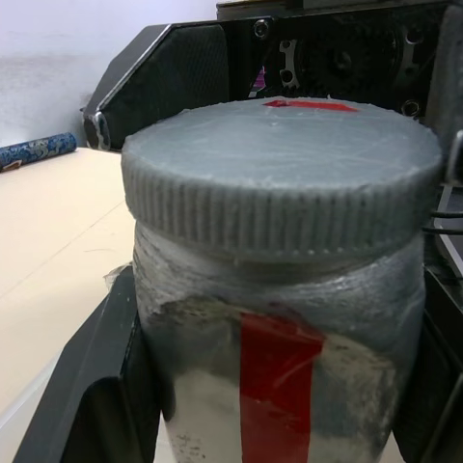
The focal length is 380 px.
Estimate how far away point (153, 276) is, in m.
0.060
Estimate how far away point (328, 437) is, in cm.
6.3
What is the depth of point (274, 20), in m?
0.100
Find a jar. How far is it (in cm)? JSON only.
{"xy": [279, 209], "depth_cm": 5.0}
